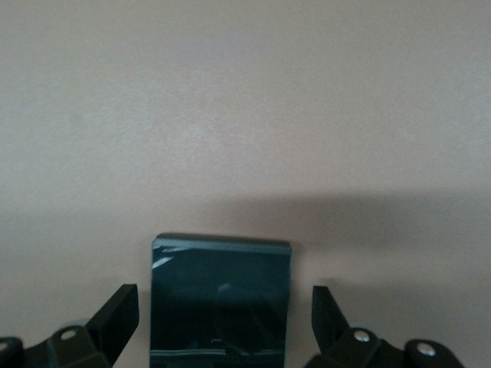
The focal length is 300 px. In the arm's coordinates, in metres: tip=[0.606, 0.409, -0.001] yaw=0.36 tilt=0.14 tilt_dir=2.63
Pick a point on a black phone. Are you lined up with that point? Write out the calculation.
Black phone: at (220, 300)
Going straight down, the gripper lands at: (227, 293)
Offset right in the image ≈ -0.002 m
Offset up in the image ≈ 0.002 m
Image right, in the arm's axes = (cos(yaw), sin(yaw)) = (cos(0.36), sin(0.36)) = (0.936, 0.352)
Image up, in the arm's axes = (-sin(yaw), cos(yaw)) = (-0.352, 0.936)
Move = offset right × image right + offset up × image up = -0.002 × (0.936, 0.352) + 0.002 × (-0.352, 0.936) = (-0.003, 0.001) m
New position = tip + move = (0.606, 0.409) + (-0.003, 0.001) = (0.603, 0.410) m
Distance to move = √((-0.003)² + 0.001²) = 0.003 m
Lined up (within 0.02 m)? 0.003 < 0.02, so yes
